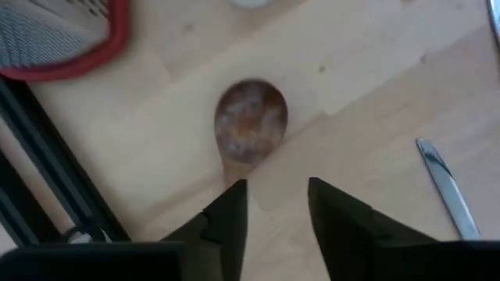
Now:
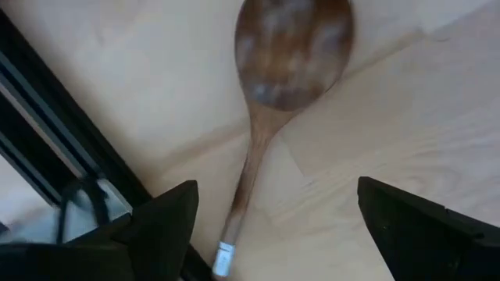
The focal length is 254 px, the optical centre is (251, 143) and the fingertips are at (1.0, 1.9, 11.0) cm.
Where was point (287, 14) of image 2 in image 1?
[248, 104]
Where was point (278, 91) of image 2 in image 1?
[243, 150]
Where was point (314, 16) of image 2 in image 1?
[263, 105]
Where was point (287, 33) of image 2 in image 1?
[248, 114]
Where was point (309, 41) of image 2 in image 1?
[262, 118]
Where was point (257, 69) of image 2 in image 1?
[229, 136]
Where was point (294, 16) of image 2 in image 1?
[252, 104]
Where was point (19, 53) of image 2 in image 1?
[45, 127]
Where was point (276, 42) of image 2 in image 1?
[241, 120]
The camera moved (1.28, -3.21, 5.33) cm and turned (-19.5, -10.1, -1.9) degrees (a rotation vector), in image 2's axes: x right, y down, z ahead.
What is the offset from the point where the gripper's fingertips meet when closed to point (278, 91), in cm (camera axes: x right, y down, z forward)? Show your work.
Match in image 1: (243, 150)
Lens distortion: small
Corrected for the turn = (243, 150) rotated by (19.5, 10.1, 1.9) degrees = (290, 61)
Disparity in y = 61 - 91 = -30 px
Pixels from centre = 61 - 143 = -82 px
Depth = (focal length * move down - pixels from centre * move ahead) / disparity = (254 * (-3.21) - (-82) * 5.33) / (-30) = (-815.34 - (-437.06)) / (-30) = -378.28 / (-30) = 12.6 cm
Right of the camera = (x - centre x) * depth / focal length = (278 - 251) * 12.6 / 254 = 1.3 cm
Down from the camera = (y - centre y) * depth / focal length = (91 - 143) * 12.6 / 254 = -2.6 cm
Offset = (right, down, depth) - fingertips = (1.3, -2.6, 12.6) - (1.0, 1.9, 11.0) = (0.3, -4.5, 1.6) cm
Between the fingers? no
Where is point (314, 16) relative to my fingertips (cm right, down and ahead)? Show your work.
Match in image 1: (263, 105)
Lens distortion: small
Corrected for the turn = (263, 105) rotated by (19.5, 10.1, 1.9) degrees = (317, 7)
Disparity in y = 7 - 16 = -9 px, too small to triangulate
Depth: about 10.8 cm
Right of the camera = (x - centre x) * depth / focal length = (314 - 251) * 10.8 / 254 = 2.7 cm
Down from the camera = (y - centre y) * depth / focal length = (16 - 143) * 10.8 / 254 = -5.4 cm
Offset = (right, down, depth) - fingertips = (2.7, -5.4, 10.8) - (1.0, 1.9, 11.0) = (1.7, -7.3, -0.2) cm
Between the fingers? no
